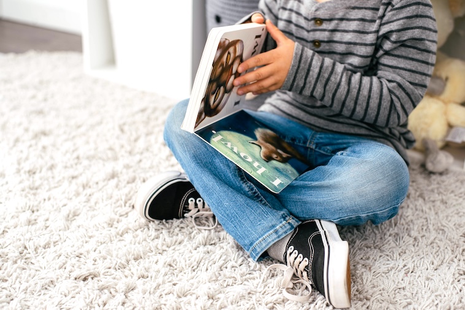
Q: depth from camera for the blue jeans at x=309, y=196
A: 981 mm
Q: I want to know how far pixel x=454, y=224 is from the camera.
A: 1080 mm
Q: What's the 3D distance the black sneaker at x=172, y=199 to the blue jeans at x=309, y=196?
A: 215 mm
